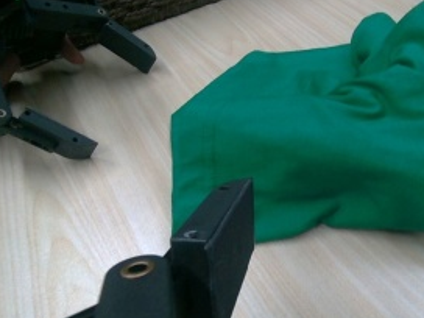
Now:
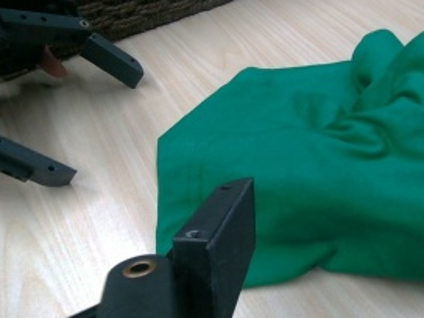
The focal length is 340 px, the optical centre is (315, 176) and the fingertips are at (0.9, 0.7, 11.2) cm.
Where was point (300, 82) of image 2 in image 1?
[303, 63]
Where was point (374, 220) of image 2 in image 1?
[374, 171]
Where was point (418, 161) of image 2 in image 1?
[413, 119]
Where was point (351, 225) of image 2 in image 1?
[352, 178]
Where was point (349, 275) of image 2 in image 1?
[352, 230]
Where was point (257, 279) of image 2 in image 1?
[266, 234]
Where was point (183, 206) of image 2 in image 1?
[197, 165]
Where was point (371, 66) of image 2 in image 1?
[369, 43]
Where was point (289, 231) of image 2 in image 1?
[295, 187]
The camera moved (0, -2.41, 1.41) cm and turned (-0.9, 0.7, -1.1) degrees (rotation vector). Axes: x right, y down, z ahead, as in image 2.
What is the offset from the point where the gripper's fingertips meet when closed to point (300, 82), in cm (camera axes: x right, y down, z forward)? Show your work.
Match in image 1: (303, 63)
Lens distortion: small
Without the rotation = (303, 63) rotated by (0.9, -0.7, 1.1) degrees = (301, 57)
Shift in y = 57 − 82 = -25 px
Pixels from centre = 57 − 176 = -119 px
Depth = (focal length × move down − pixels from centre × move ahead) ÷ shift = (340 × (-2.41) − (-119) × 1.41) ÷ (-25) = (-819.4 − (-167.79)) ÷ (-25) = -651.61 ÷ (-25) = 26.1 cm
Right of the camera = (x − centre x) × depth ÷ focal length = (300 − 315) × 26.1 ÷ 340 = -1.2 cm
Down from the camera = (y − centre y) × depth ÷ focal length = (82 − 176) × 26.1 ÷ 340 = -7.2 cm
Offset = (right, down, depth) − fingertips = (-1.2, -7.2, 26.1) − (0.9, 0.7, 11.2) = (-2.1, -7.9, 14.9) cm
Between the fingers? no
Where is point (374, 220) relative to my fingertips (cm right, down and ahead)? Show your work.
Match in image 1: (374, 171)
Lens distortion: small
Without the rotation = (374, 171) rotated by (0.9, -0.7, 1.1) degrees = (370, 167)
Shift in y = 167 − 220 = -53 px
Pixels from centre = 167 − 176 = -9 px
Depth = (focal length × move down − pixels from centre × move ahead) ÷ shift = (340 × (-2.41) − (-9) × 1.41) ÷ (-53) = (-819.4 − (-12.69)) ÷ (-53) = -806.71 ÷ (-53) = 15.2 cm
Right of the camera = (x − centre x) × depth ÷ focal length = (374 − 315) × 15.2 ÷ 340 = 2.6 cm
Down from the camera = (y − centre y) × depth ÷ focal length = (220 − 176) × 15.2 ÷ 340 = 2.0 cm
Offset = (right, down, depth) − fingertips = (2.6, 2.0, 15.2) − (0.9, 0.7, 11.2) = (1.7, 1.3, 4.0) cm
Between the fingers? no
